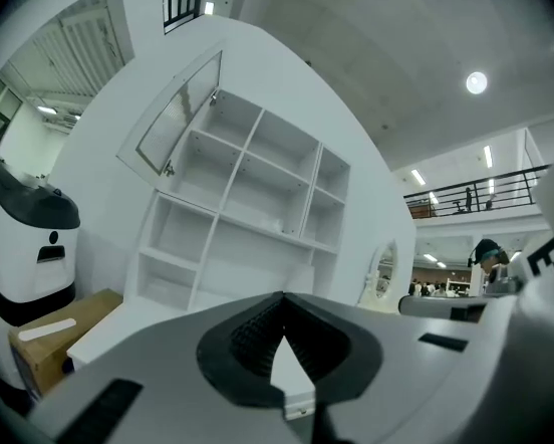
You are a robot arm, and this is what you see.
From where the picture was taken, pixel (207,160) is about 85.2 cm away.
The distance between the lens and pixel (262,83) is 102.4 cm.
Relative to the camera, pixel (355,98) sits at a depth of 312.0 cm.
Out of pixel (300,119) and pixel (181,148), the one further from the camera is pixel (300,119).
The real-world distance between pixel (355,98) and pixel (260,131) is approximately 415.2 cm.
